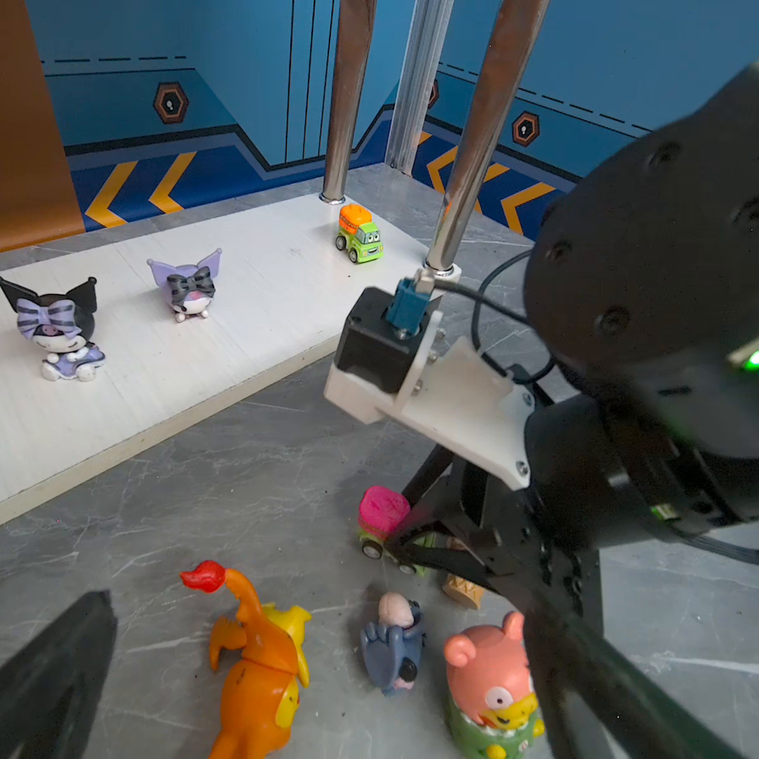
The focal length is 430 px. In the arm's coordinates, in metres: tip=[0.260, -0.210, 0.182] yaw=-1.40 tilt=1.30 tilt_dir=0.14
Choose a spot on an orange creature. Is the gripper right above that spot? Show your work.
Orange creature: pixel (260, 699)
Spot straight below the gripper: (277, 745)
Error right in the picture ≈ -0.009 m
Error up in the picture ≈ 0.014 m
Picture right, in the arm's axes = (cos(yaw), sin(yaw)) = (cos(-1.40), sin(-1.40)) = (0.170, -0.985)
Picture up, in the arm's axes = (-sin(yaw), cos(yaw)) = (0.985, 0.170)
Move = error right × picture right + error up × picture up = -0.009 × (0.170, -0.985) + 0.014 × (0.985, 0.170) = (0.012, 0.011) m
New position = tip + move = (0.260, -0.210) + (0.012, 0.011) = (0.272, -0.199) m
Distance to move = √(0.012² + 0.011²) = 0.016 m
Lined up (within 0.02 m)? 0.016 < 0.02, so yes
